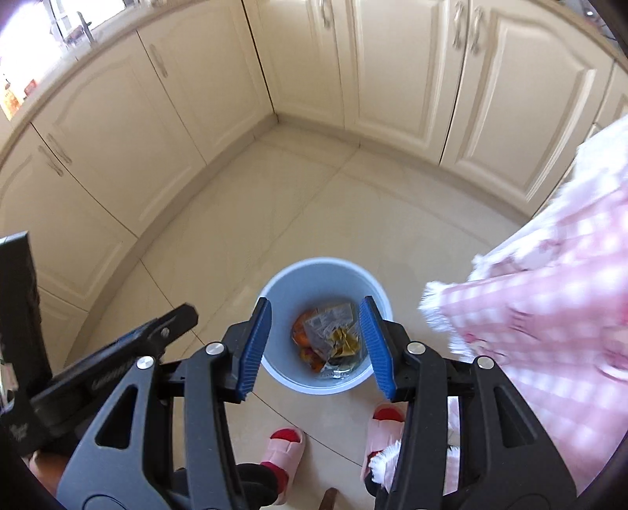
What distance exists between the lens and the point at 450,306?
7.58 inches

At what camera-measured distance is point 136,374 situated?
54 mm

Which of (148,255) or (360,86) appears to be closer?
(360,86)

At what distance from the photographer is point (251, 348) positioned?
0.267 feet

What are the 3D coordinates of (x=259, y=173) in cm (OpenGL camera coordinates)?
(-23.6, 28.8, -97.6)

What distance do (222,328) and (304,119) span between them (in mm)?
937

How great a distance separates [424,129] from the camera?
683 millimetres

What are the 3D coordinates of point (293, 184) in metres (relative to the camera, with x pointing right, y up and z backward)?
(-0.086, 0.219, -0.912)

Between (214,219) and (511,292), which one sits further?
(214,219)

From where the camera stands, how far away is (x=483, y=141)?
56.1 centimetres

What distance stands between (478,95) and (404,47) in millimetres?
245

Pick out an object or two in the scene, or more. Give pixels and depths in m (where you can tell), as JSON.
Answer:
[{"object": "pink checked cloth", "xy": [550, 297]}, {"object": "gold bag", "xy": [343, 339], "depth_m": 0.505}, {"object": "light blue bin", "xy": [283, 286], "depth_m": 0.458}, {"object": "orange packet", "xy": [302, 334], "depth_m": 0.550}]

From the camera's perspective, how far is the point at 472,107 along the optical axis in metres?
0.502

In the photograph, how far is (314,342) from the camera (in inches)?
20.49

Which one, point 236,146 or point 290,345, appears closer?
point 290,345

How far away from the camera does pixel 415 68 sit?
0.523 m

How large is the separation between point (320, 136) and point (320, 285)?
0.786m

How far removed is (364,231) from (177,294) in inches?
26.80
